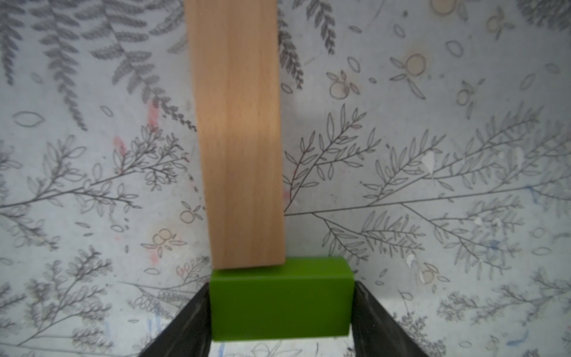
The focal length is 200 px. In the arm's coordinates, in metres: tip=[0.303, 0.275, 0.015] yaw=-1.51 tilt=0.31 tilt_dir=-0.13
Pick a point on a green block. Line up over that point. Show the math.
Green block: at (292, 300)
Where the gripper would land: (284, 292)
Error right in the image: about 0.003 m
Error up in the image: about 0.005 m (measured in the arm's xy plane; from this camera angle, the point appears below the landing spot)
Image right, in the arm's axes = (cos(yaw), sin(yaw)) = (cos(-1.51), sin(-1.51)) = (0.061, -0.998)
Image up, in the arm's axes = (-sin(yaw), cos(yaw)) = (0.998, 0.061)
Move = error right * image right + error up * image up = 0.003 * (0.061, -0.998) + 0.005 * (0.998, 0.061) = (0.005, -0.003) m
New position = tip + move = (0.303, 0.275) + (0.005, -0.003) = (0.308, 0.272) m
Length of the move = sqrt(0.005^2 + (-0.003)^2) = 0.006 m
Lined up before moving (within 0.02 m)? 0.006 < 0.02, so yes
